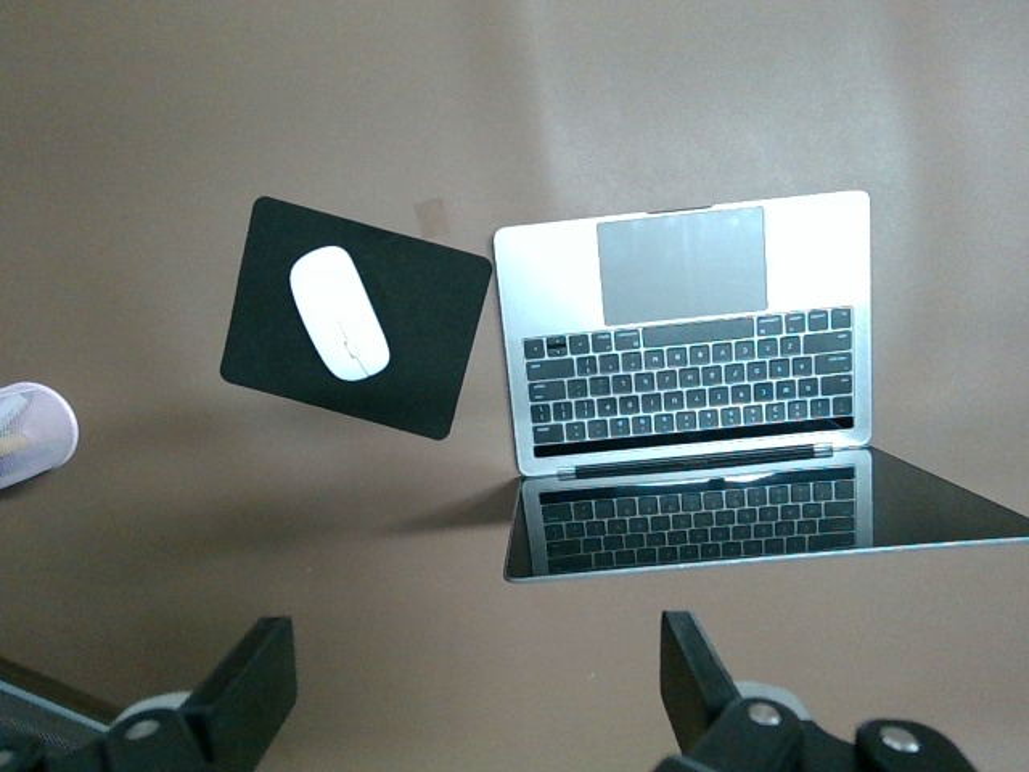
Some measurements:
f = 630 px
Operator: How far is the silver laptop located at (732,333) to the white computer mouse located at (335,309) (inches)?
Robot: The distance is about 12.9 inches.
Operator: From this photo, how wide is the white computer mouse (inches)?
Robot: Best guess: 2.2 inches.
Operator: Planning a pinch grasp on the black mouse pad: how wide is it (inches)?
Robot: roughly 8.0 inches
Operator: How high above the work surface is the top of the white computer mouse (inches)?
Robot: It reaches 0.9 inches.
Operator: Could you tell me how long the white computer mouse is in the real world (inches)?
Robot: Looks like 4.4 inches.
